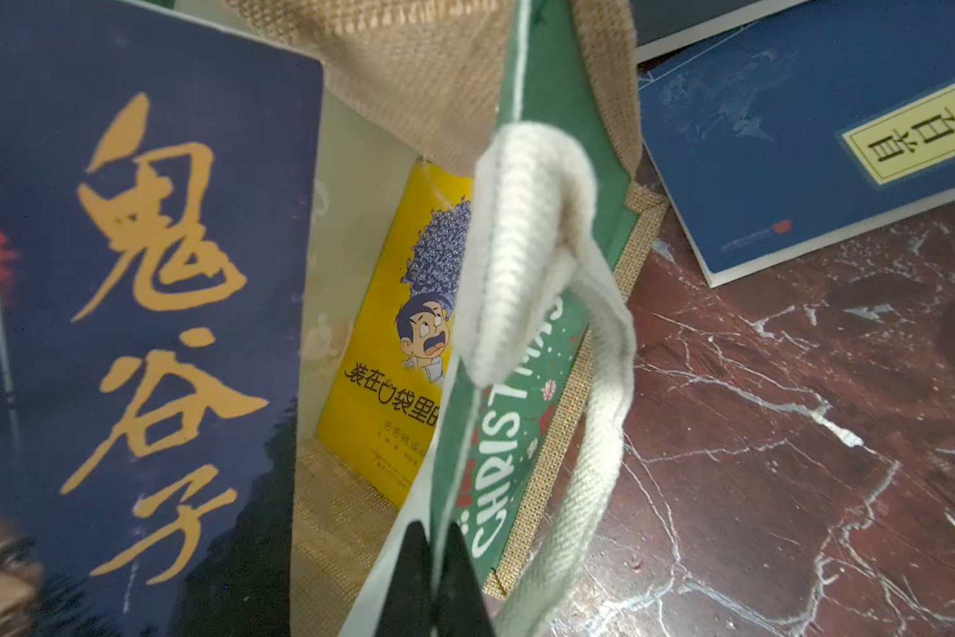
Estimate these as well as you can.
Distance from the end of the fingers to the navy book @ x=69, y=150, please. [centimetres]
10.6 centimetres
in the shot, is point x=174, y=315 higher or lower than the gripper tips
higher
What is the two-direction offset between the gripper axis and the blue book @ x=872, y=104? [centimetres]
right: 21.5 centimetres; up: 7.1 centimetres
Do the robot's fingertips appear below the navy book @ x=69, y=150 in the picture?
yes
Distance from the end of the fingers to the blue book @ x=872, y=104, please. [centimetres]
28.2 centimetres
